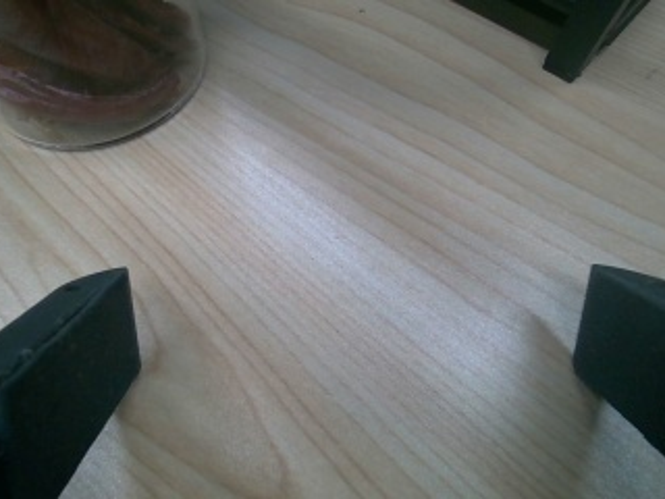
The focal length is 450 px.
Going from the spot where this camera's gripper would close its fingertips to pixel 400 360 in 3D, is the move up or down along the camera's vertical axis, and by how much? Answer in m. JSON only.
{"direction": "down", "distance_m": 0.017}

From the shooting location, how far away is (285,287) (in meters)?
0.10

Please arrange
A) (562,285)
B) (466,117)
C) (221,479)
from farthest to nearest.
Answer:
(466,117)
(562,285)
(221,479)

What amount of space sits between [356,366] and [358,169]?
5.1 cm

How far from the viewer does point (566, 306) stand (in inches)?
4.08

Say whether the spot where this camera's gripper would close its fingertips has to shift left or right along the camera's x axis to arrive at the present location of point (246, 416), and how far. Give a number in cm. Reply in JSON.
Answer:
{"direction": "left", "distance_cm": 2.1}

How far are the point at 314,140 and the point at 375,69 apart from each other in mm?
33

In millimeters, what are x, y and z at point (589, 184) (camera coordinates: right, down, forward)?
(66, -17, 119)

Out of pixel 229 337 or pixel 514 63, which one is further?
pixel 514 63

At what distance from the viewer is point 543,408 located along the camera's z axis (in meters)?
0.09

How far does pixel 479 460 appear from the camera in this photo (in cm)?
8.9

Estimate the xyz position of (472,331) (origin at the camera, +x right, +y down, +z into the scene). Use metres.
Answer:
(0.030, 0.018, 0.100)

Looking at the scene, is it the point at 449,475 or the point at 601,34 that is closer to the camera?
the point at 449,475

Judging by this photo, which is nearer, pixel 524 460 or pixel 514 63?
pixel 524 460

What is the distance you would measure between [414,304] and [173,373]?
5.4 centimetres

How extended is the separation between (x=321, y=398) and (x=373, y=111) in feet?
0.26

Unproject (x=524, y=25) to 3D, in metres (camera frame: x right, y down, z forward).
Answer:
(0.059, -0.069, 0.141)

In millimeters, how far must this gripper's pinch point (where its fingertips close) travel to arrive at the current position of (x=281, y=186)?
28

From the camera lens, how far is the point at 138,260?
0.10 meters

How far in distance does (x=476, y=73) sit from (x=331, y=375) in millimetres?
99

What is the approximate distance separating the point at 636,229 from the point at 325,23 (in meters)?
0.11

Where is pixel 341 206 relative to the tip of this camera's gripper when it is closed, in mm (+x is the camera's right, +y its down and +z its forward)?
(-1, -17, 1)

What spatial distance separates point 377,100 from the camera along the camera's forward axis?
0.13 meters

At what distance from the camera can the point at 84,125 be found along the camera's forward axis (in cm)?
11.3

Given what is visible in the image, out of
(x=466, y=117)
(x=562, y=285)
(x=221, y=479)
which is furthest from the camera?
(x=466, y=117)

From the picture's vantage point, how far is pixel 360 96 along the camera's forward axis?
13.1cm

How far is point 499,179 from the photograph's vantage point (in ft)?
0.39
